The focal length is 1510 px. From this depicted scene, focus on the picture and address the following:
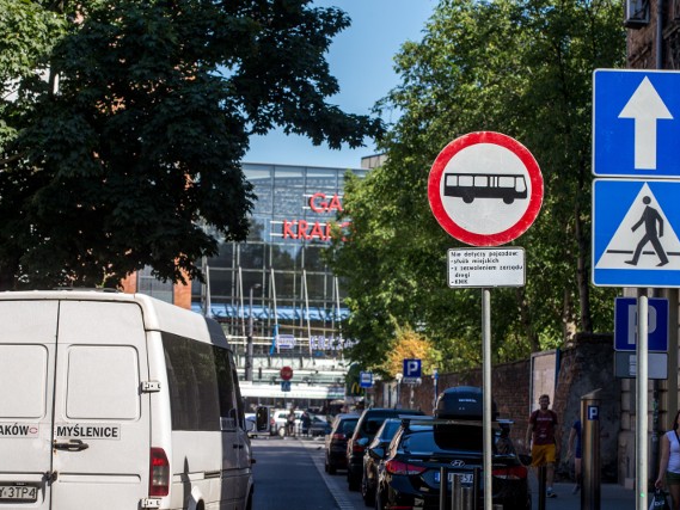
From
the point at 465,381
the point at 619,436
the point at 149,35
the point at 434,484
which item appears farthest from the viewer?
the point at 465,381

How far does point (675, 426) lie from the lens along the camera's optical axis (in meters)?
17.6

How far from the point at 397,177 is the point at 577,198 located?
10623mm

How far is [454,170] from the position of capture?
931 cm

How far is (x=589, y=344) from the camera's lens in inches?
1282

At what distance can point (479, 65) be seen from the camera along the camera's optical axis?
136 feet

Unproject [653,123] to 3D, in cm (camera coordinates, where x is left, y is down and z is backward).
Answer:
(-154, -65, -743)

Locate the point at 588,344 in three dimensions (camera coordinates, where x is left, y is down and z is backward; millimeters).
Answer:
(-5360, 1933, -32524)

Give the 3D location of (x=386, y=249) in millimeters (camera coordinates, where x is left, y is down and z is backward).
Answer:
(-1913, -245, -61835)

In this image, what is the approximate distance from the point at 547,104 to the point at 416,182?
348 inches

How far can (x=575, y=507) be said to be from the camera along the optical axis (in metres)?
24.7

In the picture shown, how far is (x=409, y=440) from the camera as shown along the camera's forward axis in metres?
17.5

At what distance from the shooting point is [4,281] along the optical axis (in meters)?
26.9

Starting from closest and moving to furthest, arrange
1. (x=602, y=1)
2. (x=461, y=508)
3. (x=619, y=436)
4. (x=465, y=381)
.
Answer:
(x=461, y=508)
(x=619, y=436)
(x=602, y=1)
(x=465, y=381)

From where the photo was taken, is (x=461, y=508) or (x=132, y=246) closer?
(x=461, y=508)

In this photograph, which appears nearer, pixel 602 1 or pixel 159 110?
pixel 159 110

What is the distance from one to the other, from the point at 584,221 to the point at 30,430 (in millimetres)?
28933

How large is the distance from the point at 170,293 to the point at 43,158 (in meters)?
54.7

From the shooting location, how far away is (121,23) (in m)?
25.1

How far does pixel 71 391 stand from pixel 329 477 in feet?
75.4

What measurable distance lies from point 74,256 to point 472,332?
31894mm

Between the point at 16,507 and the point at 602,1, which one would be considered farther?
the point at 602,1

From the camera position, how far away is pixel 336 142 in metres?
28.7
